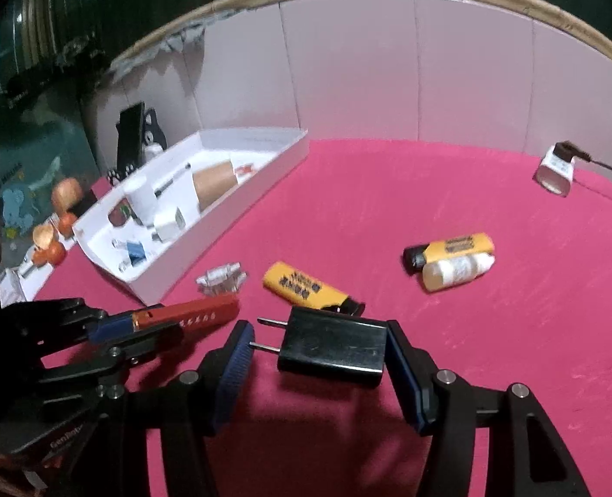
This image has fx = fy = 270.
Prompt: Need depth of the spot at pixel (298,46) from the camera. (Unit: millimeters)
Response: 320

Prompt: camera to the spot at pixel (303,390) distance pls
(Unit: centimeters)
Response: 14.5

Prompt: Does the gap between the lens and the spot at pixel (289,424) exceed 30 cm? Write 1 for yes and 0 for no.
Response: 0

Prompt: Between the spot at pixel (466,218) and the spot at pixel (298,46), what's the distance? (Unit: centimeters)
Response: 33.9

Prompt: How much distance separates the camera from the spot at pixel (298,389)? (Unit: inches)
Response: 5.7

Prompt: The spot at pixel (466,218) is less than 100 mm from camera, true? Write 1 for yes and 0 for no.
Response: 0

